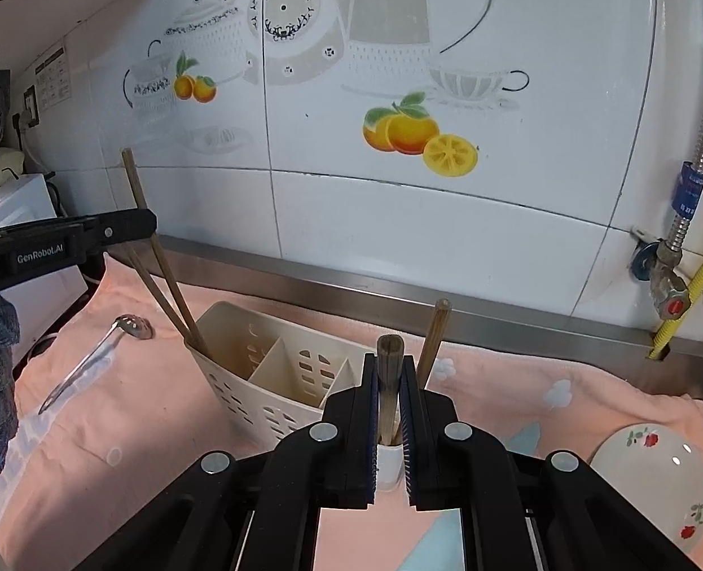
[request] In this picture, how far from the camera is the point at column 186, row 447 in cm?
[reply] 32.8
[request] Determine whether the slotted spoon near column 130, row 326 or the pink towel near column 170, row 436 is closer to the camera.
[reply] pink towel
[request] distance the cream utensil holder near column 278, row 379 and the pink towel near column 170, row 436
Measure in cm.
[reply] 17.5
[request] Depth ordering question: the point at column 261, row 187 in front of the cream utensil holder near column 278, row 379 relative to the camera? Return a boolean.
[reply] False
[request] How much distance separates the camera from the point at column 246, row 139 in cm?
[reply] 32.2
